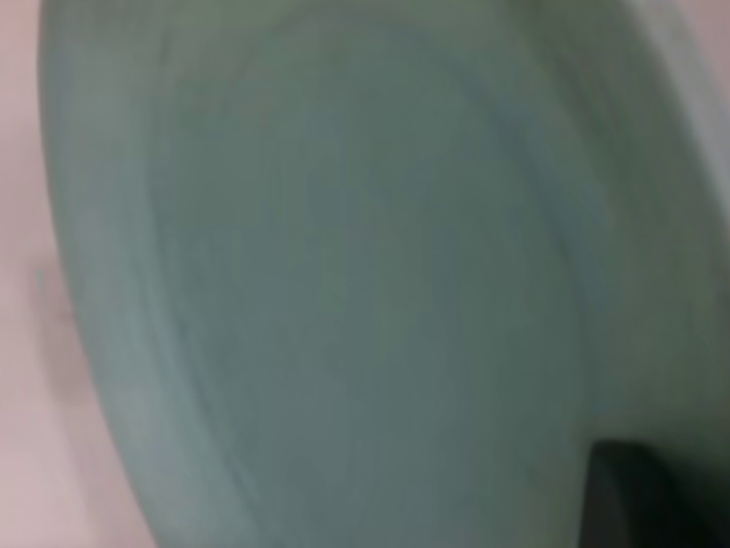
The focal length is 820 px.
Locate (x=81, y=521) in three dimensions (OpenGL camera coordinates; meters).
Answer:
(-0.122, -0.107, -0.352)

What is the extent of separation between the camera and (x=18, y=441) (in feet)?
1.151

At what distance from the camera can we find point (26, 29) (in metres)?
0.408

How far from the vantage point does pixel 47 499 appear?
0.349 m

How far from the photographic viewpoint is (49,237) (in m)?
0.383

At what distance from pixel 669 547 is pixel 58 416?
0.317m

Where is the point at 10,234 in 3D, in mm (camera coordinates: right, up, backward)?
(-163, 18, -376)

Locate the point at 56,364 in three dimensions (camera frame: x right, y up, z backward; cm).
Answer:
(-13.9, -4.1, -36.7)

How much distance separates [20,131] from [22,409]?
0.435 feet

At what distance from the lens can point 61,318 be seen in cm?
37.3

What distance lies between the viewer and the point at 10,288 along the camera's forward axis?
14.51 inches

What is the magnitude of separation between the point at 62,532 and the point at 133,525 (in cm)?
2.9

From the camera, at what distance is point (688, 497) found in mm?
119

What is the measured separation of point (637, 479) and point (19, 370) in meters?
0.313

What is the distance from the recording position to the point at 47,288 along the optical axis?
0.374 meters

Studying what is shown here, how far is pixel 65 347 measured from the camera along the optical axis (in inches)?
14.57

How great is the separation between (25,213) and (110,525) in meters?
0.149

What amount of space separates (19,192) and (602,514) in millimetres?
339
